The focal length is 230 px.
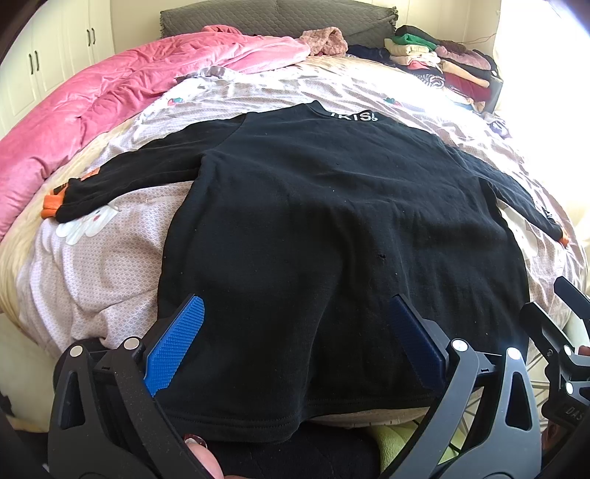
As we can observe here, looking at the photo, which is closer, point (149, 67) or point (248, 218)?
point (248, 218)

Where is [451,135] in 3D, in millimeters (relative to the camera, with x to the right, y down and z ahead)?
(332, -210, 362)

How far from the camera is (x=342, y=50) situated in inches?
48.01

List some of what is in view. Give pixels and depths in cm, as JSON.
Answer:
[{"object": "black long-sleeved knit sweater", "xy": [332, 228], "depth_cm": 18.7}]

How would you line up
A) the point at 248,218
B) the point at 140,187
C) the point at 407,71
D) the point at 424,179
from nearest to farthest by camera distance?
the point at 248,218 < the point at 140,187 < the point at 424,179 < the point at 407,71

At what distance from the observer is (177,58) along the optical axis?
0.553 meters

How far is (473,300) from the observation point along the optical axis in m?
0.167

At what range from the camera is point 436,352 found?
62 millimetres

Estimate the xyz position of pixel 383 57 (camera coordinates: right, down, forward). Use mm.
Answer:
(725, -1458, 1332)

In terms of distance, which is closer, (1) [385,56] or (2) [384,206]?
(2) [384,206]

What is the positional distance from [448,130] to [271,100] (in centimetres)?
43.1

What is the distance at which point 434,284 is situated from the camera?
6.84 inches

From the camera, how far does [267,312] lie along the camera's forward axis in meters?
0.151

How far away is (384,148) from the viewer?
302 millimetres

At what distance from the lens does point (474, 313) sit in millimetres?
161

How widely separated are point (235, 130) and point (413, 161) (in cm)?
26.5

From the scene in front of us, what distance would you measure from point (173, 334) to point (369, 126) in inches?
15.28

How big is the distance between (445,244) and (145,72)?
0.917m
